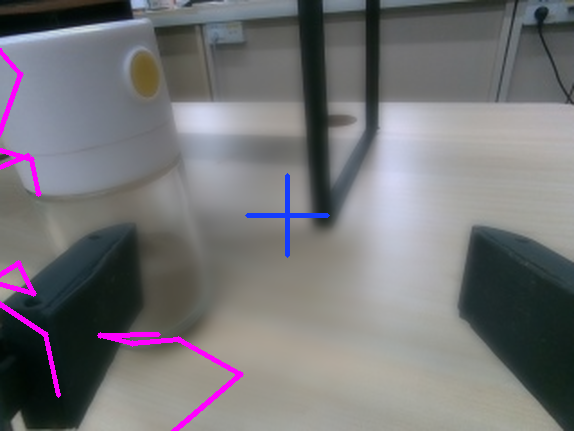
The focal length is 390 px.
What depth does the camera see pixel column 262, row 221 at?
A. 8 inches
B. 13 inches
B
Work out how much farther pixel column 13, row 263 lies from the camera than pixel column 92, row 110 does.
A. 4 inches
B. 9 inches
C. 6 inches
C
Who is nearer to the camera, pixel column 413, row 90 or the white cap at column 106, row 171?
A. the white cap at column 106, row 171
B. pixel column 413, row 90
A
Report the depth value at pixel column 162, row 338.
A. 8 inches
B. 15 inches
A
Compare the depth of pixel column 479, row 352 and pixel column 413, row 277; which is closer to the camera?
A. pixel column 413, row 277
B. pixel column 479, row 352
B
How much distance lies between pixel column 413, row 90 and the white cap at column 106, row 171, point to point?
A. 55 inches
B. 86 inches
A
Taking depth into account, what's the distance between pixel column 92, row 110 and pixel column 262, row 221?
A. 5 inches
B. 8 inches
B
